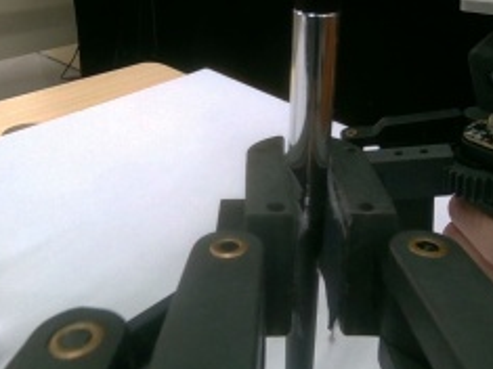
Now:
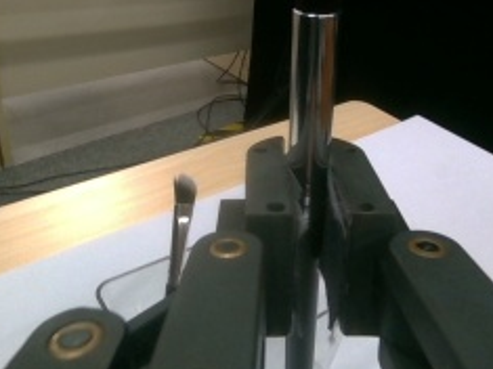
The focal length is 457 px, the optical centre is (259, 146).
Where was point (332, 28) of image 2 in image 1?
on the gripper
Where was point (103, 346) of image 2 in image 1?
on the gripper
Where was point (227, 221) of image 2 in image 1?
on the gripper
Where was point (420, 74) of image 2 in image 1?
[249, 45]
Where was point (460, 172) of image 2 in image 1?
[235, 116]
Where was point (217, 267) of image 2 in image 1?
on the gripper
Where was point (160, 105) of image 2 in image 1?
out of view
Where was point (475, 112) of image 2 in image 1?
hidden
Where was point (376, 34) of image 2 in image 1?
[205, 10]
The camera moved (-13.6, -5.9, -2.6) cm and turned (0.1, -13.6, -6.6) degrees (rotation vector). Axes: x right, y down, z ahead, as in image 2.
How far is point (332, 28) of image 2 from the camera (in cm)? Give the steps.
Same point in image 1: it moves with the camera, so can't triangulate
Estimated depth ≈ 7.8 cm
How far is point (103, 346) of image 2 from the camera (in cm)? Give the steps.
Same point in image 1: it moves with the camera, so can't triangulate
Estimated depth ≈ 5.4 cm
